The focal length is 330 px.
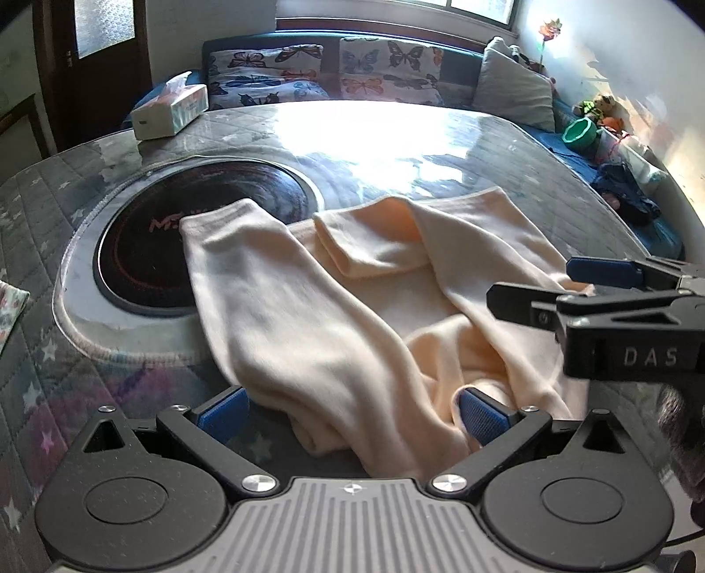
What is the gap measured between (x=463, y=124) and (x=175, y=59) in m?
1.83

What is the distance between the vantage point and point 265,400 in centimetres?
16.8

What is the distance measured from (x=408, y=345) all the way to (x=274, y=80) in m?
1.71

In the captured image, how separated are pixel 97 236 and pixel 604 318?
1.333 ft

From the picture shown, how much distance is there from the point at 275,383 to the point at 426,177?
0.30 m

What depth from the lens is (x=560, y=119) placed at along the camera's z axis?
164.7 centimetres

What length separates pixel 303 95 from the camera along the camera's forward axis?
1345 millimetres

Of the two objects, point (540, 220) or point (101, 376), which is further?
point (540, 220)

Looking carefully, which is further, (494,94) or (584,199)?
(494,94)

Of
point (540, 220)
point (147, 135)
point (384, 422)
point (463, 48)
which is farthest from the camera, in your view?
point (463, 48)

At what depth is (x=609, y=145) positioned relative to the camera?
127.6 centimetres

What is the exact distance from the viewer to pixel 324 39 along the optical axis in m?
1.34

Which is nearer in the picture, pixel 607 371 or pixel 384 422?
pixel 607 371

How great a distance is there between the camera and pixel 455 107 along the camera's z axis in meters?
1.68

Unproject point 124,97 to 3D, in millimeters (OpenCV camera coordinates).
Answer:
(-1495, -1383, 1380)

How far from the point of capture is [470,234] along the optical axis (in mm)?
248

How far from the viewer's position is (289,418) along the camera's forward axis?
0.588 ft

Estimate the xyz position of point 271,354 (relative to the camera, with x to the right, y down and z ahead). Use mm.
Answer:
(-46, 24, 176)

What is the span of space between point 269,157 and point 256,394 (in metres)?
0.31

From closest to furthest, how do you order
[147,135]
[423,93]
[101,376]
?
[101,376], [147,135], [423,93]

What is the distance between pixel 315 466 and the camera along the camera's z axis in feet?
0.54

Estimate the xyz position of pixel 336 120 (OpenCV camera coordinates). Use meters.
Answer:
(-0.028, -0.302, 0.457)

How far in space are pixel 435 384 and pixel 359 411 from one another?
0.05 metres
